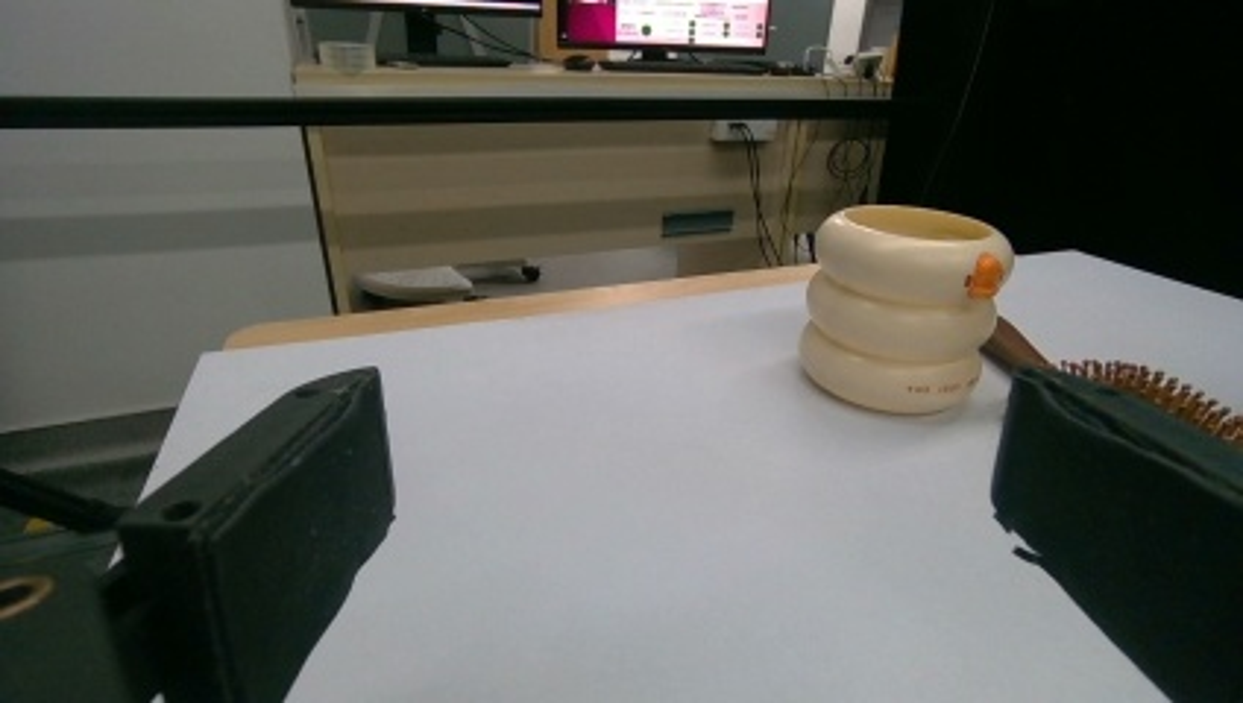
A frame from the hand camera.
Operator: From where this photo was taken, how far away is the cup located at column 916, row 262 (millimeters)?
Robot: 337 millimeters
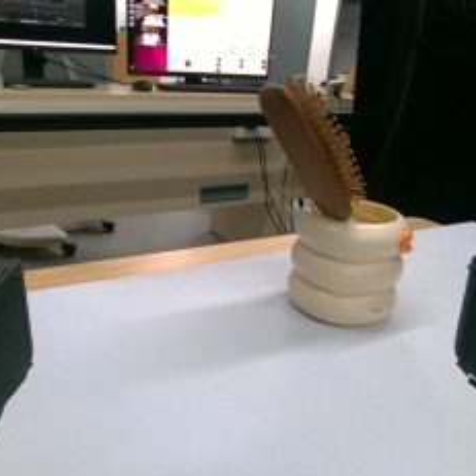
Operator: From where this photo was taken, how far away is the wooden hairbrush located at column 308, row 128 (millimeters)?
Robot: 335 millimeters
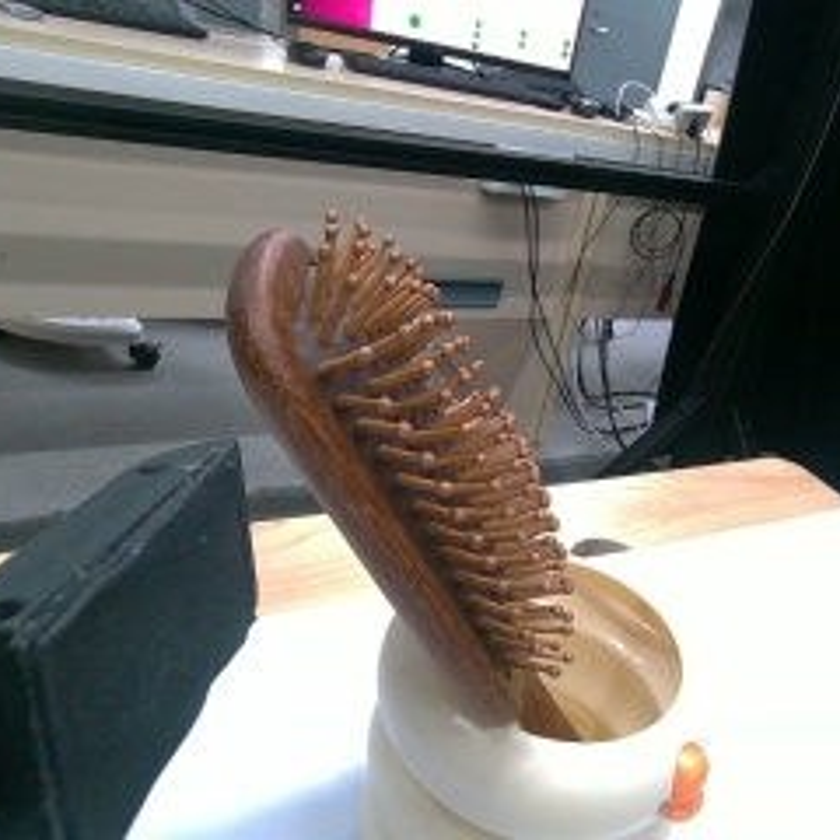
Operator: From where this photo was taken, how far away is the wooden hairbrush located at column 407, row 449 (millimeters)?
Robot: 149 millimeters
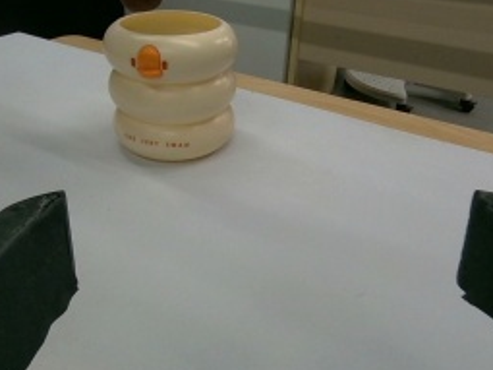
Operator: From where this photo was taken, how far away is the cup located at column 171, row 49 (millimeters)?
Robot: 285 millimeters
